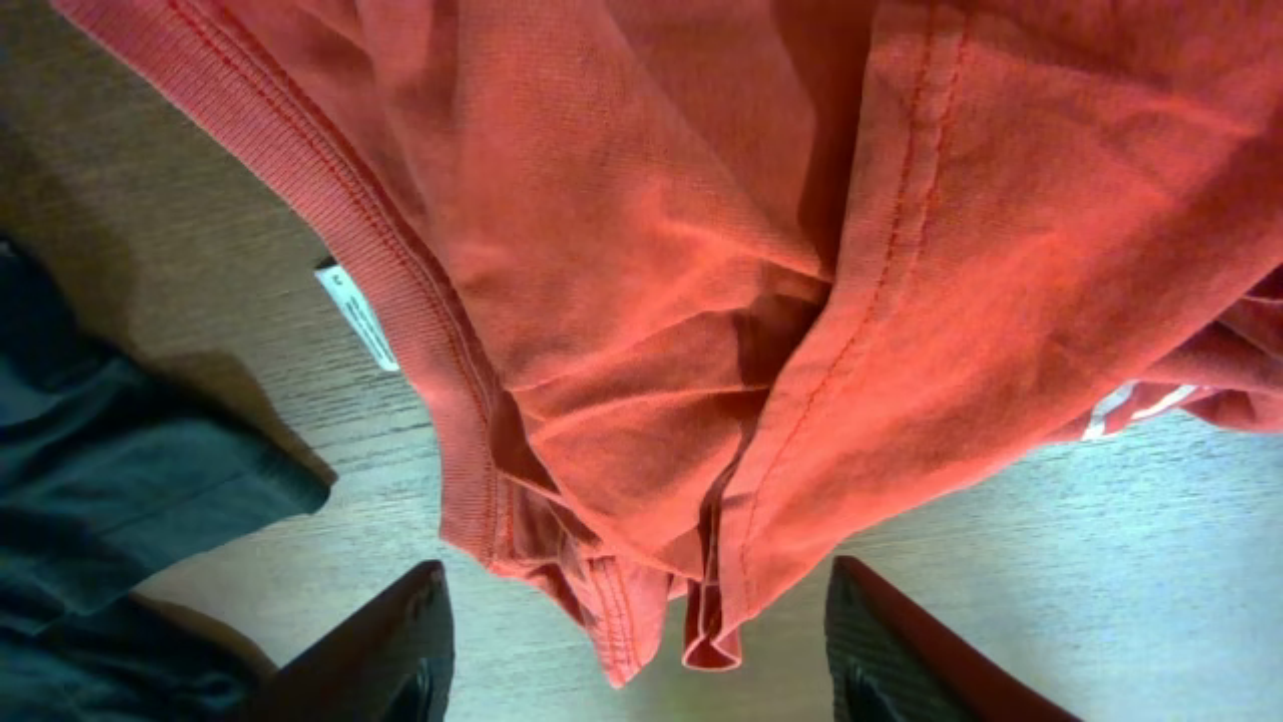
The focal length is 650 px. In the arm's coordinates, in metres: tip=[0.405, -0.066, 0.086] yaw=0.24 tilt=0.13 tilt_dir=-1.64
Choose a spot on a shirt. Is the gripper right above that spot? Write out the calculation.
Shirt: at (662, 402)
Spot straight below the gripper: (649, 372)
Error right in the image: about 0.003 m
Error up in the image: about -0.008 m
Image right, in the arm's axes = (cos(yaw), sin(yaw)) = (cos(0.24), sin(0.24)) = (0.971, 0.238)
Image up, in the arm's axes = (-sin(yaw), cos(yaw)) = (-0.238, 0.971)
Move = error right * image right + error up * image up = 0.003 * (0.971, 0.238) + (-0.008) * (-0.238, 0.971) = (0.005, -0.007) m
Target = tip + move = (0.405, -0.066) + (0.005, -0.007) = (0.410, -0.073) m
Distance to move = sqrt(0.005^2 + (-0.007)^2) = 0.009 m
Lined up (within 0.02 m)? 0.009 < 0.02, so yes
